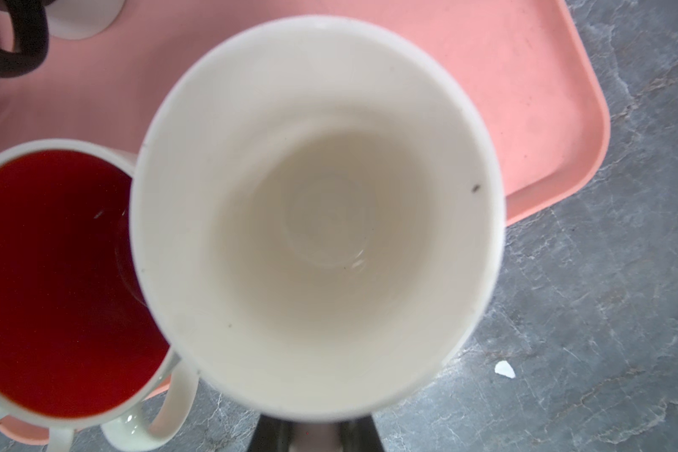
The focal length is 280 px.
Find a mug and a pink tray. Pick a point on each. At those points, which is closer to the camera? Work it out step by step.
Mug: pixel (52, 337), depth ≈ 10.8 cm
Pink tray: pixel (486, 15), depth ≈ 15.6 cm
Depths: 10.8 < 15.6
Closer to the camera: mug
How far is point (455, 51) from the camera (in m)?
0.158
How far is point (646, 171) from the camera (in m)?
0.160
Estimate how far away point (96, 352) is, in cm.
11.5
